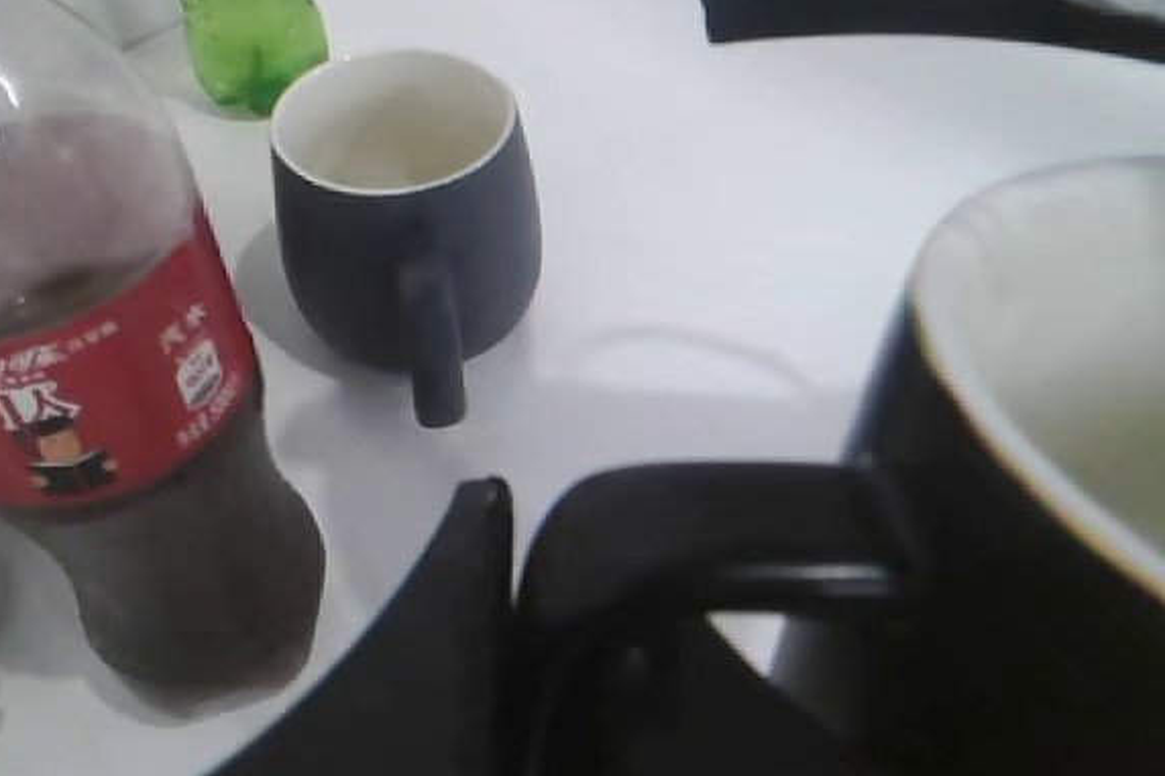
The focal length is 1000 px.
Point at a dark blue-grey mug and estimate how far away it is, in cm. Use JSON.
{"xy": [404, 223], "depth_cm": 29.0}
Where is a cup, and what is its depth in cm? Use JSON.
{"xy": [1023, 524], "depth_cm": 6.6}
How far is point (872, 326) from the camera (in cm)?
35.4
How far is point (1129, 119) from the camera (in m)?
0.432
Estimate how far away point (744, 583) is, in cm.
7.5
